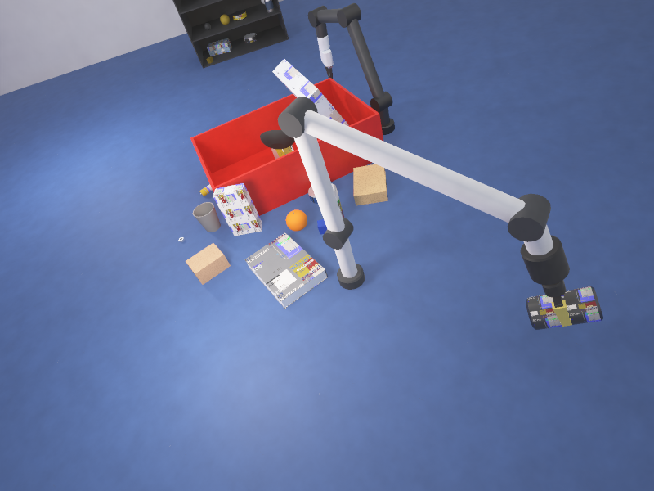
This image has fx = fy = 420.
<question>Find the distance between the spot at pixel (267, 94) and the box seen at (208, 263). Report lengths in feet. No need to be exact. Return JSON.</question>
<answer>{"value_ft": 4}</answer>
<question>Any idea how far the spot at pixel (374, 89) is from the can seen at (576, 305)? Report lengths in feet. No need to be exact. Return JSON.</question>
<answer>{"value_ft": 3}</answer>
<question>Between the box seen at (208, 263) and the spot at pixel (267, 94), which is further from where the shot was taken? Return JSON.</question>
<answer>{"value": "spot at pixel (267, 94)"}</answer>
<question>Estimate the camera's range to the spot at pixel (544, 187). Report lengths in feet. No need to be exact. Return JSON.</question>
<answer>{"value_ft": 4}</answer>
